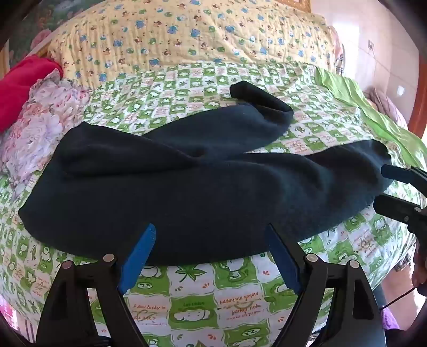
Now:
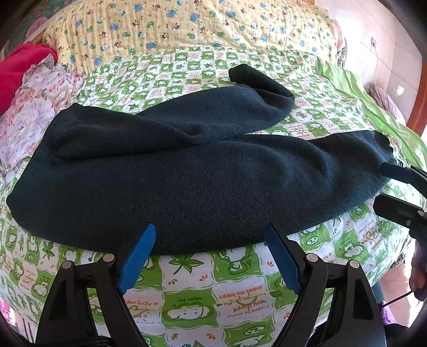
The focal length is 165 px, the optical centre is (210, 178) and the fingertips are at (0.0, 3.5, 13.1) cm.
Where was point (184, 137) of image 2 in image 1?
[188, 159]
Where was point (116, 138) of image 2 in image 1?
[125, 157]
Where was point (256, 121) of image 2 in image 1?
[256, 139]
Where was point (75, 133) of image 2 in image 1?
[86, 152]
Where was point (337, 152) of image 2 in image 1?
[334, 165]
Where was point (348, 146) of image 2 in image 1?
[344, 159]
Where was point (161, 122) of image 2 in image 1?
[166, 144]
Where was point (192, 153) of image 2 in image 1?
[195, 172]
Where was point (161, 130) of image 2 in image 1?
[166, 151]
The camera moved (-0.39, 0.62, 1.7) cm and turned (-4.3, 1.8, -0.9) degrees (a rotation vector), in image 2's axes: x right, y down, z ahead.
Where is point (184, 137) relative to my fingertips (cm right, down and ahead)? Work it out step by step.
Same point in image 1: (188, 159)
Lens distortion: small
Without the rotation = (188, 159) rotated by (4.3, -1.8, 0.9) degrees = (183, 146)
Parallax in y = 146 − 137 = 9 px, too small to triangulate
Estimated depth ≈ 17.7 cm
Right of the camera ≈ -2.9 cm
Down from the camera ≈ -4.5 cm
From the fingertips = (right, down, depth) − fingertips = (-2.9, -4.5, 17.7) − (0.0, 3.5, 13.1) = (-2.9, -8.0, 4.6) cm
Between the fingers? no
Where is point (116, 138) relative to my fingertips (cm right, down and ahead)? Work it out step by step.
Same point in image 1: (125, 157)
Lens distortion: too large to triangulate
Estimated depth ≈ 17.7 cm
Right of the camera ≈ -11.7 cm
Down from the camera ≈ -5.0 cm
From the fingertips = (right, down, depth) − fingertips = (-11.7, -5.0, 17.7) − (0.0, 3.5, 13.1) = (-11.7, -8.5, 4.6) cm
Between the fingers? no
